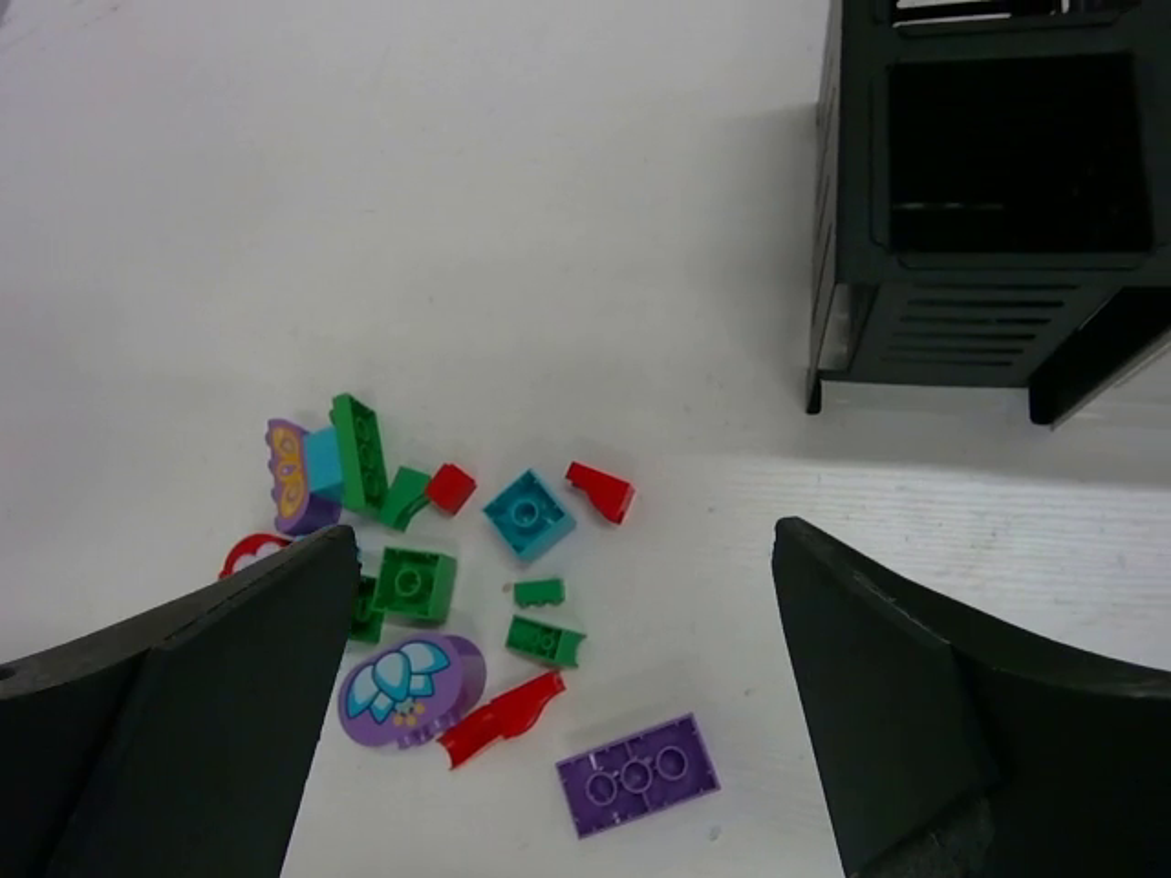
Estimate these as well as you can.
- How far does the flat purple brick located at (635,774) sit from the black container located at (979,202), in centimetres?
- Roughly 29.2 cm.
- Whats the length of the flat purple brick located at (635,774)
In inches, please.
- Roughly 2.5 in.
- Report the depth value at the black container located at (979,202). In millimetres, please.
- Roughly 319 mm.
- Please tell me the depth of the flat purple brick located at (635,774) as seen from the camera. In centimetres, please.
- Roughly 30.4 cm.
